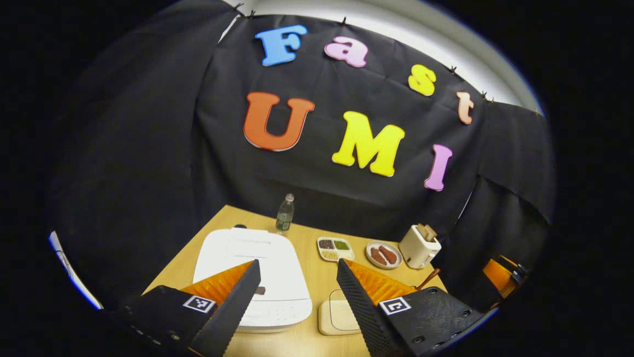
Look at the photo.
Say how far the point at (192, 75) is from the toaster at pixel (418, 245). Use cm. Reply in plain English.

Best guess: 131.3 cm.

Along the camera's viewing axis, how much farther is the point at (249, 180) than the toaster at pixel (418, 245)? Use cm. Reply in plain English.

The gap is 18.2 cm.

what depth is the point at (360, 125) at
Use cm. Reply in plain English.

It's about 77.6 cm away.

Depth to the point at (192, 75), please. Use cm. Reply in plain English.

Roughly 49.3 cm.

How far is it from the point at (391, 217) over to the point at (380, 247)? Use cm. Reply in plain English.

They're about 26.7 cm apart.

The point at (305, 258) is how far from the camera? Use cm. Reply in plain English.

Roughly 56.6 cm.

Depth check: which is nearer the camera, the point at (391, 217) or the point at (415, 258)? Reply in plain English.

The point at (415, 258) is closer.

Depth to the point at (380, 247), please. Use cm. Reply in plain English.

I'd estimate 70.8 cm.

